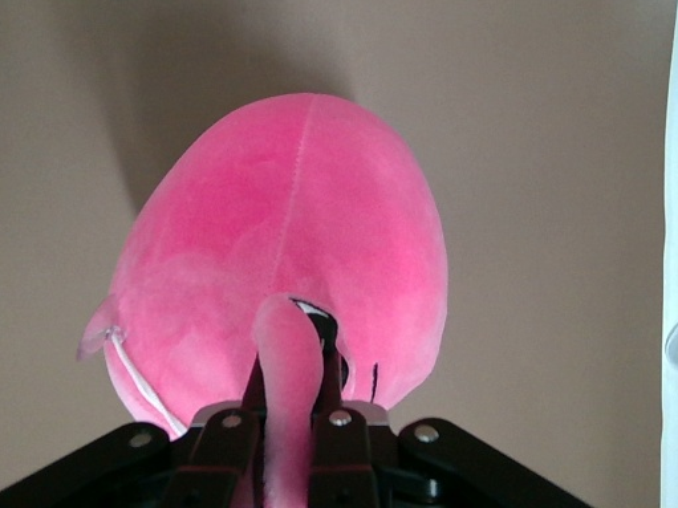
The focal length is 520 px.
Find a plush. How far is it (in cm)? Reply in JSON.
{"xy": [297, 206], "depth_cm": 18.1}
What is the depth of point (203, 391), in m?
0.16
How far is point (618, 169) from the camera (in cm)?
40.4
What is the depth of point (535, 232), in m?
0.41
